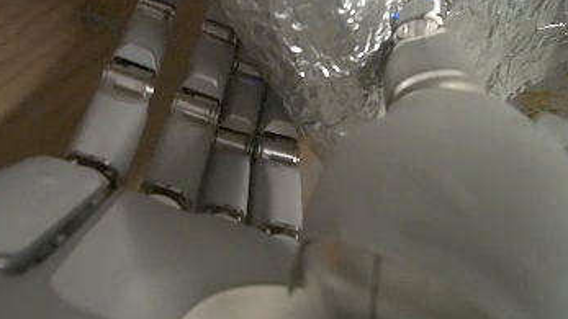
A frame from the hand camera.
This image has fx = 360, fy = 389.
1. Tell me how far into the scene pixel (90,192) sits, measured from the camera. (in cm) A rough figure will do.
About 7 cm from the camera.
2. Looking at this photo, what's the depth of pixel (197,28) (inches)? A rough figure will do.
Estimated at 8 in.
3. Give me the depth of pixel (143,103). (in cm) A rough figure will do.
Depth: 11 cm.
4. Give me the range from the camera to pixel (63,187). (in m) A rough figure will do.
About 0.07 m.
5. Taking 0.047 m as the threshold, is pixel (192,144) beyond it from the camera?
yes
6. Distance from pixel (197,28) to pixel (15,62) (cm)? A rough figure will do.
I'd say 9 cm.
